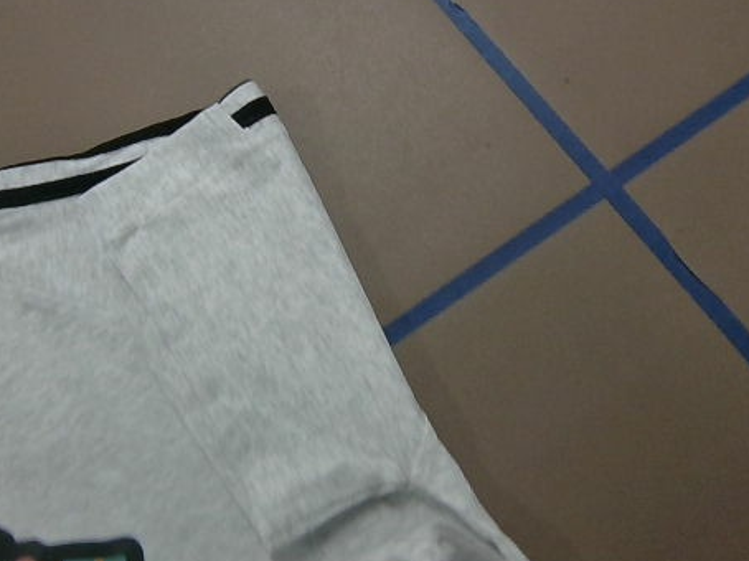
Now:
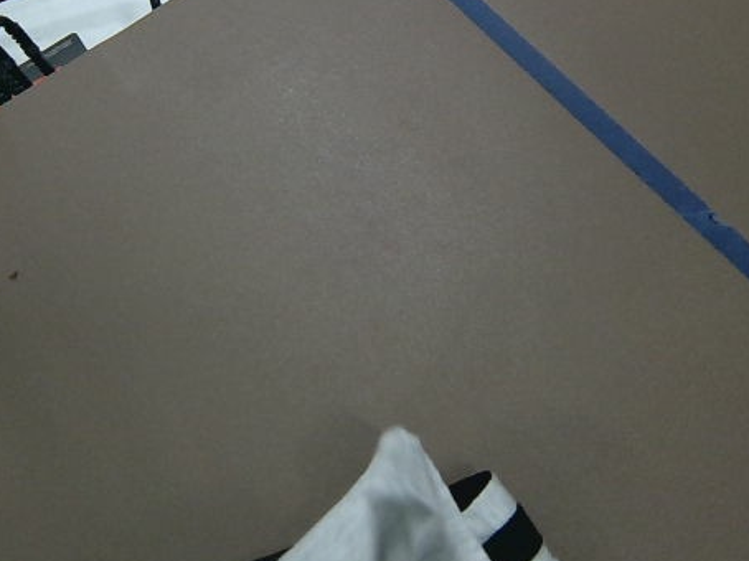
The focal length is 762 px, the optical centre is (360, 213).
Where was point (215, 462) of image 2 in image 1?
[110, 84]
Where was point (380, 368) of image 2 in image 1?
[208, 36]
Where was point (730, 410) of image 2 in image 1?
[395, 54]
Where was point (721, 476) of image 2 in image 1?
[382, 85]
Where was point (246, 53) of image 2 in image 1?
out of view
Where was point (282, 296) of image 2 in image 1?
out of view
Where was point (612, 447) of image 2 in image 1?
[328, 73]
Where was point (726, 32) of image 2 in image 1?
out of view
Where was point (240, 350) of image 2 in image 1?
[130, 28]
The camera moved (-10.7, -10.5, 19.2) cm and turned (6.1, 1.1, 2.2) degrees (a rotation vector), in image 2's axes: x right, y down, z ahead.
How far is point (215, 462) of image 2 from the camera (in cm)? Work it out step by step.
Same point in image 1: (110, 84)
Lens distortion: small
Without the rotation = (110, 84) rotated by (-6.1, -1.1, -2.2) degrees = (93, 176)
Disparity in y = 176 - 462 = -286 px
Pixels from centre = 176 - 213 = -37 px
Depth = (focal length * move down - pixels from centre * move ahead) / disparity = (762 * (-10.5) - (-37) * 19.2) / (-286) = (-8001 - (-710.4)) / (-286) = -7290.6 / (-286) = 25.5 cm
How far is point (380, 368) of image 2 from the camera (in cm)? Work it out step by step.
Same point in image 1: (208, 36)
Lens distortion: small
Without the rotation = (208, 36) rotated by (-6.1, -1.1, -2.2) degrees = (191, 125)
Disparity in y = 125 - 368 = -243 px
Pixels from centre = 125 - 213 = -88 px
Depth = (focal length * move down - pixels from centre * move ahead) / disparity = (762 * (-10.5) - (-88) * 19.2) / (-243) = (-8001 - (-1689.6)) / (-243) = -6311.4 / (-243) = 26.0 cm
